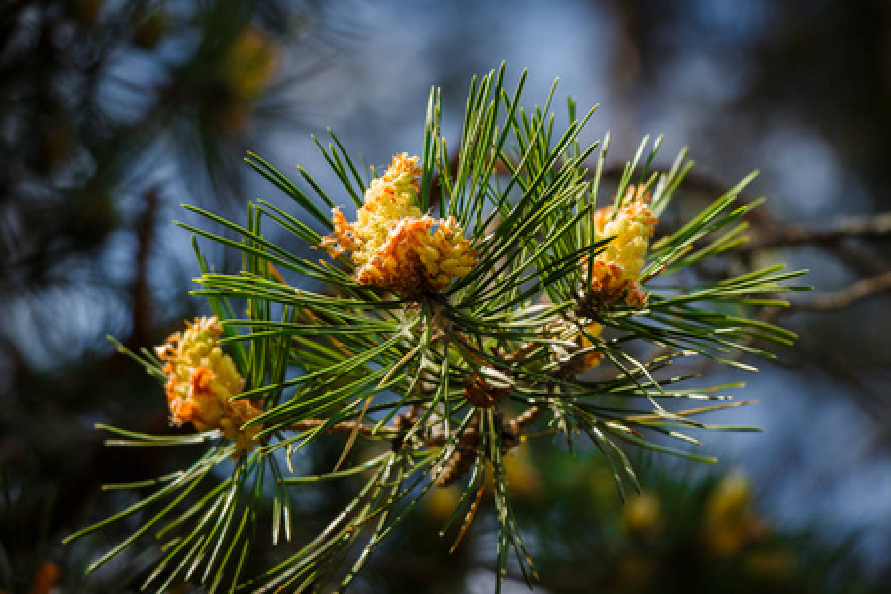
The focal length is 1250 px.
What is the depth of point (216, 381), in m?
0.254
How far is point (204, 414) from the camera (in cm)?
25.2
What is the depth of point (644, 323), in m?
0.241
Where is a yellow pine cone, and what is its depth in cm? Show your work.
Pixel: (400, 236)
Edge pixels: (335, 208), (462, 276)
Apparent span = sqrt((462 - 335)**2 + (276 - 208)**2) = 144 px
Actual span ~ 2.7 cm
Depth = focal length * actual span / apparent span = 1250 * 2.7 / 144 = 23.4 cm
